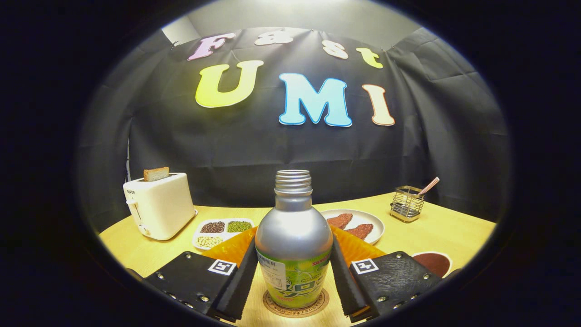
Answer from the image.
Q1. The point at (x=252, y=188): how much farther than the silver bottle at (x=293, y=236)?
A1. approximately 435 millimeters

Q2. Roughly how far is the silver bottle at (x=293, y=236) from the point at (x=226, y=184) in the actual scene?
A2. approximately 488 millimeters

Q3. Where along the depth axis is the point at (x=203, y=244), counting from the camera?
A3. approximately 206 millimeters

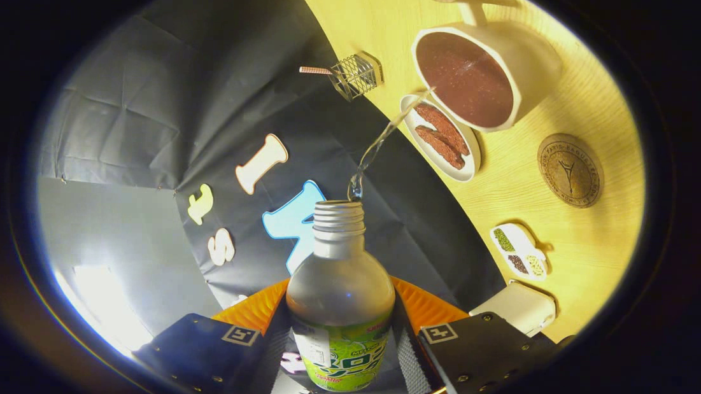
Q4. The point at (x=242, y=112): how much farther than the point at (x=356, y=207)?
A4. approximately 704 millimeters

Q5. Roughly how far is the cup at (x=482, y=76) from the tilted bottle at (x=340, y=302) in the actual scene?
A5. approximately 183 millimeters

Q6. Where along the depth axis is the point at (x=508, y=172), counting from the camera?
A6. approximately 218 millimeters

